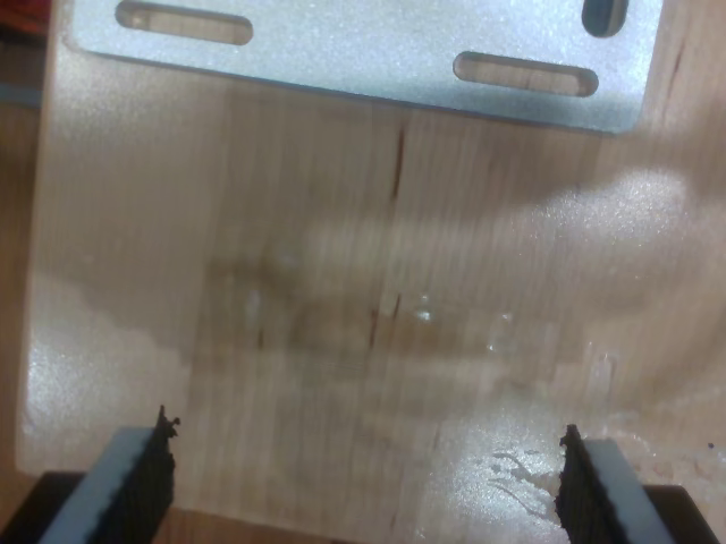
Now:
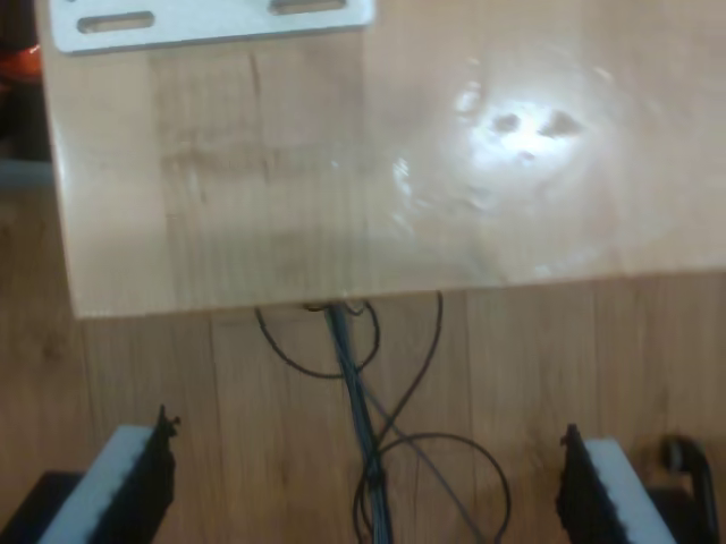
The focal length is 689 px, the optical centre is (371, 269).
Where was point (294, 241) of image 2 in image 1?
[388, 442]
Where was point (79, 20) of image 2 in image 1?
[122, 3]
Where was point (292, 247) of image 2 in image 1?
[382, 450]
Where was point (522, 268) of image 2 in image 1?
out of view
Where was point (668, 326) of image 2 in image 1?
out of view
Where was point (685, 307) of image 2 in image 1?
out of view
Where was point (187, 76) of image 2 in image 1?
[285, 140]
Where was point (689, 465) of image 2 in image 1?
out of view
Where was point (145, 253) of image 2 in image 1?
[146, 398]
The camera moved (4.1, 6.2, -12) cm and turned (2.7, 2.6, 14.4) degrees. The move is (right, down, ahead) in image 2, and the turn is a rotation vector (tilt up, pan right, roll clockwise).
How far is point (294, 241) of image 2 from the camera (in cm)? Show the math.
Match in image 1: (388, 442)
Lens distortion: small
Without the rotation = (388, 442) rotated by (-2.7, -2.6, -14.4) degrees = (404, 470)
Shift in y = 470 - 241 = 229 px
Pixels from centre = 470 - 269 = 201 px
Depth = (focal length * move down - pixels from centre * move ahead) / shift = (689 * 6.2 - 201 * (-12)) / 229 = (4271.8 - (-2412)) / 229 = 6683.8 / 229 = 29.2 cm
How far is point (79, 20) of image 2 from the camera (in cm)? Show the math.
Match in image 1: (122, 3)
Lens distortion: small
Without the rotation = (122, 3) rotated by (-2.7, -2.6, -14.4) degrees = (35, 109)
Shift in y = 109 - 20 = 89 px
Pixels from centre = 109 - 269 = -160 px
Depth = (focal length * move down - pixels from centre * move ahead) / shift = (689 * 6.2 - (-160) * (-12)) / 89 = (4271.8 - 1920) / 89 = 2351.8 / 89 = 26.4 cm
